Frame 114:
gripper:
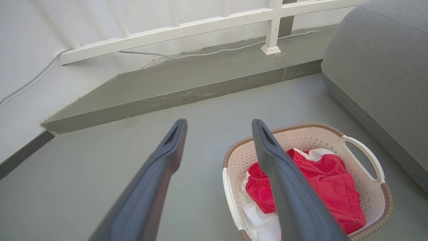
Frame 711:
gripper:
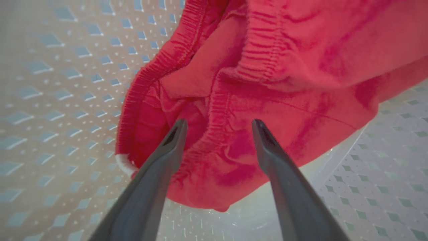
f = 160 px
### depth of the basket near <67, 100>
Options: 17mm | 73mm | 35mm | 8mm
73mm

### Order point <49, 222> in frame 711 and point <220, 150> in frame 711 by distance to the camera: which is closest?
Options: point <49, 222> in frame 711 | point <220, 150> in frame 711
point <49, 222> in frame 711

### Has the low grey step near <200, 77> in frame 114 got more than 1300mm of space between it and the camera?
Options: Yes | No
No

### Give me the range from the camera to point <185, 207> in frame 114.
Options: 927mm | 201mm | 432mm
432mm

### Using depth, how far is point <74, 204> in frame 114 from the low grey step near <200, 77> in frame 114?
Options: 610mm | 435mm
610mm

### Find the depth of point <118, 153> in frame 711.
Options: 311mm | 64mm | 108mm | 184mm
108mm

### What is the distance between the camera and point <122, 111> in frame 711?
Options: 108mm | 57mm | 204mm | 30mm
108mm

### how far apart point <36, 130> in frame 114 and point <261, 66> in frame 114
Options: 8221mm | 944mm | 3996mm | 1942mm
944mm

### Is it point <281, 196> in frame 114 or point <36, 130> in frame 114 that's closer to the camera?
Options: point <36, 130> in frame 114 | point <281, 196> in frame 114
point <281, 196> in frame 114

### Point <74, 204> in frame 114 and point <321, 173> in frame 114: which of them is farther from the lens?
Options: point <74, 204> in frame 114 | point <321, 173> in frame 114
point <74, 204> in frame 114

